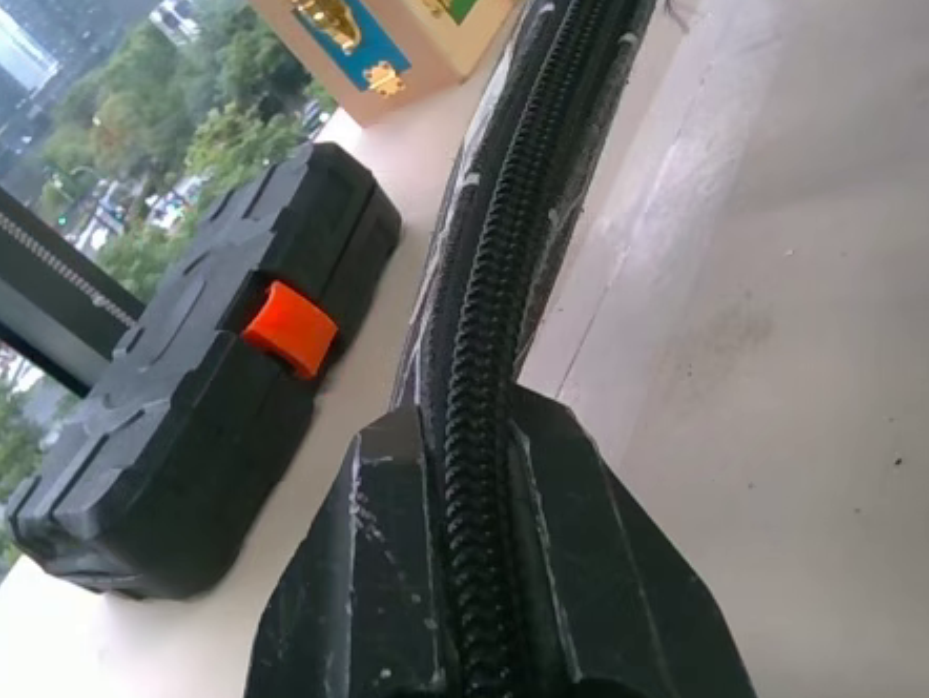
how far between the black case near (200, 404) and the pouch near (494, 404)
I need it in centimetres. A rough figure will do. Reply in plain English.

distance from the black case near (200, 404) to the pouch near (494, 404) is roughly 23 cm

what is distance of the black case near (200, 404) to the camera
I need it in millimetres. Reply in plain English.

Measured from the camera, the black case near (200, 404) is 295 mm away.

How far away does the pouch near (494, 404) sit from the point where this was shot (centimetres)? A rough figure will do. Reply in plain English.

In this image, the depth of the pouch near (494, 404) is roughly 8 cm.

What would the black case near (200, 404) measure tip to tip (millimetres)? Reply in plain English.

Based on the photo, the length of the black case near (200, 404) is estimated at 208 mm.

